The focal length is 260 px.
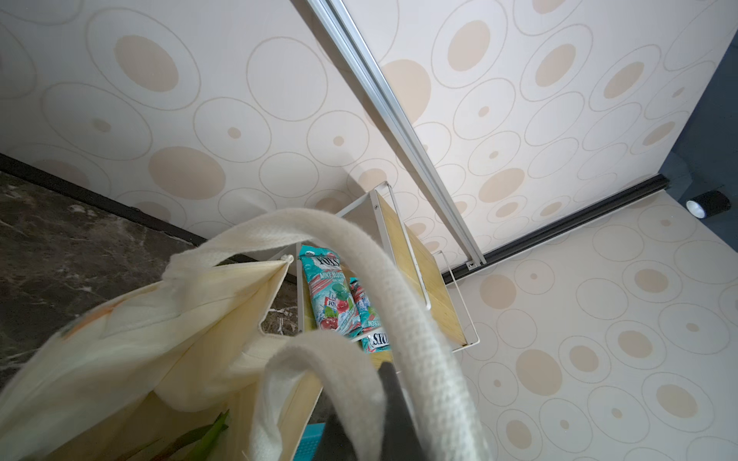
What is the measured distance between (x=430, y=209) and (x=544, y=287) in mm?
445

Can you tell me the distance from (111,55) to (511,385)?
0.999 meters

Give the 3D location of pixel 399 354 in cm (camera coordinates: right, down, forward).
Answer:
(0.9, 3.2, 7.1)

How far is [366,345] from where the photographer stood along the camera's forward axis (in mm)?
499

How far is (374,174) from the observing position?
50.8cm

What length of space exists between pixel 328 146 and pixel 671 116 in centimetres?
71.8

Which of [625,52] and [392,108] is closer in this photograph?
[392,108]

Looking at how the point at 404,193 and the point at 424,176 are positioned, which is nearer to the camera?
the point at 424,176

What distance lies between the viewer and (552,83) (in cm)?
42.4

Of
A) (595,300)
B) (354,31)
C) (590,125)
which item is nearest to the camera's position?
(354,31)

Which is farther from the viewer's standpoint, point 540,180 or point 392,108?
point 540,180

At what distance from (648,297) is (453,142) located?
64.2cm

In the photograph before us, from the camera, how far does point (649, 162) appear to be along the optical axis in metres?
0.653

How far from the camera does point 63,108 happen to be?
0.315 metres

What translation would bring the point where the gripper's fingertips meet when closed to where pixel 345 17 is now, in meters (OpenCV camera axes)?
(-0.020, -0.264, 0.180)

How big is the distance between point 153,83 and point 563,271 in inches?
38.81

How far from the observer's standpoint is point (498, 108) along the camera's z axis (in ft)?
1.442

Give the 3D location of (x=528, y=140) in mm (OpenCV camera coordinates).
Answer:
(322, -169, 510)

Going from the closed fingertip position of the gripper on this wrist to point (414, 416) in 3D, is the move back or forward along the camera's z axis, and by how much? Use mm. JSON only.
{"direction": "back", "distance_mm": 28}

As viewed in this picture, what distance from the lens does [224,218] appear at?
0.511 meters

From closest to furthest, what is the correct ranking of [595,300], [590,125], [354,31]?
[354,31] < [590,125] < [595,300]

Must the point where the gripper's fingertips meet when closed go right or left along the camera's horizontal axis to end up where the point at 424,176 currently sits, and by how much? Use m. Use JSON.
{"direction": "right", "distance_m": 0.111}

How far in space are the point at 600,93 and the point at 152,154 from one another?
2.451ft

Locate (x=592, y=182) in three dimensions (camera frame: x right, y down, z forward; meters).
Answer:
(0.591, -0.120, 0.669)

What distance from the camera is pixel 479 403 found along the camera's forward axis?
0.735 meters

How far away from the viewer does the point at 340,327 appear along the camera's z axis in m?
0.427

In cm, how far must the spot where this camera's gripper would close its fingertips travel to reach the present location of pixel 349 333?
40.0
